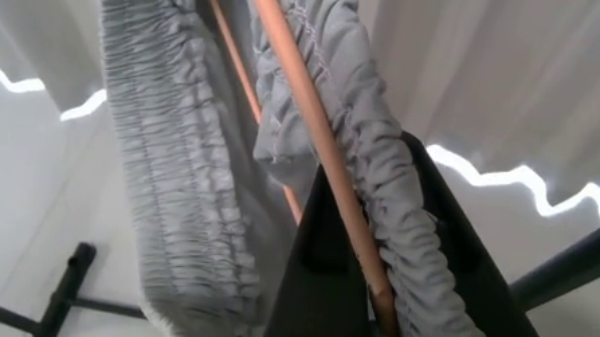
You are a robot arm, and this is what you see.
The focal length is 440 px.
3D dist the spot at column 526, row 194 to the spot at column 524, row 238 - 0.14 metres
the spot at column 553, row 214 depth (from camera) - 1.16 metres
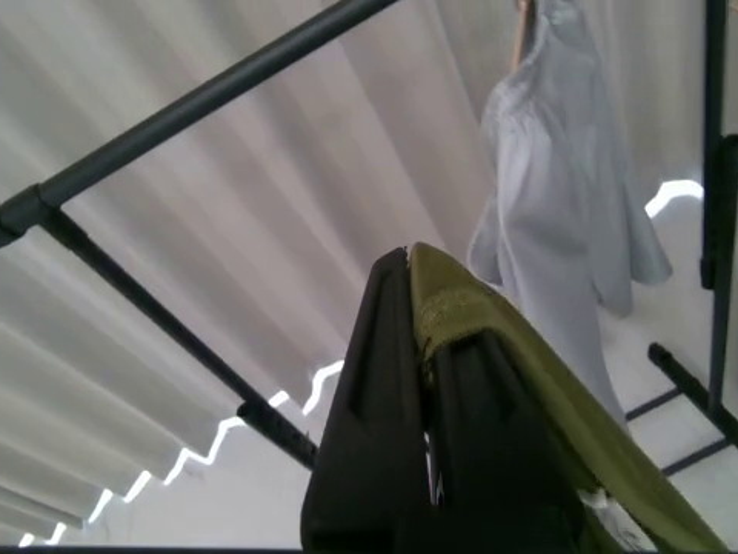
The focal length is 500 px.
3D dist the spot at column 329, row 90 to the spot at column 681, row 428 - 1.08 metres
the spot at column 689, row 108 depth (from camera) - 1.33 metres
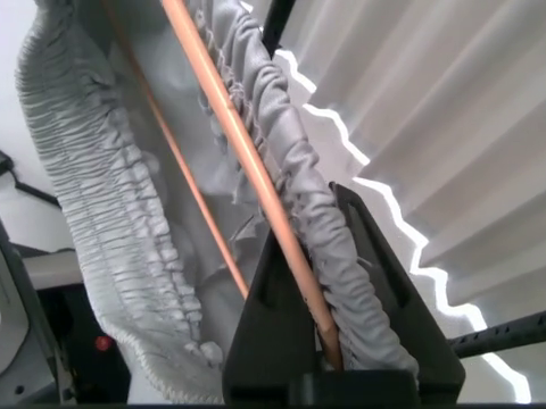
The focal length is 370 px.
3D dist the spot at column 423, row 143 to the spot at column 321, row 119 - 0.48 metres
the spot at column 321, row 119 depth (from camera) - 1.60 metres
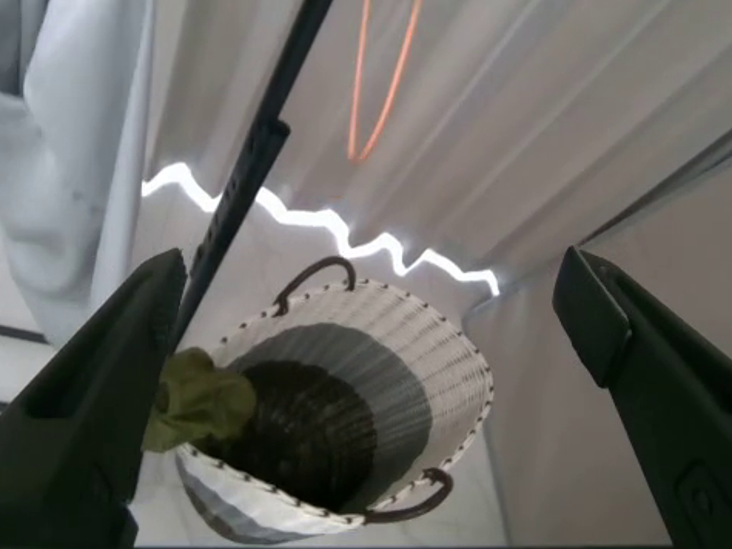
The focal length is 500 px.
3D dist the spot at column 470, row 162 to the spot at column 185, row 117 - 0.70 metres
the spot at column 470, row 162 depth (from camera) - 1.26 metres
